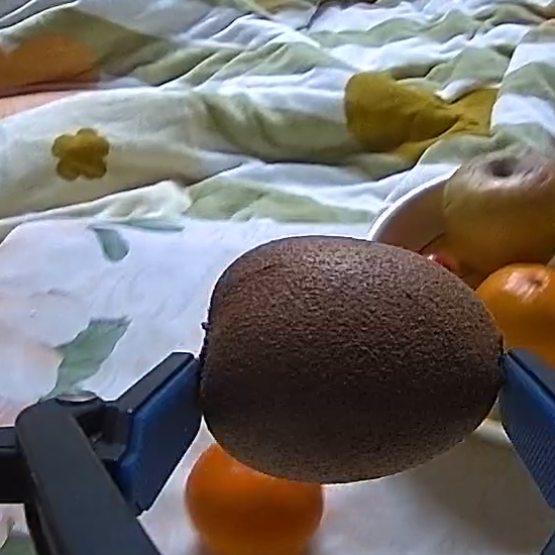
Operator: Is the kiwi located at column 350, row 359 small enough across to fit a 1in opening? Write 1 for yes and 0 for no.
Robot: 0
Operator: How much distance separates the camera from the kiwi located at column 350, row 359?
Robot: The depth of the kiwi located at column 350, row 359 is 4.9in.
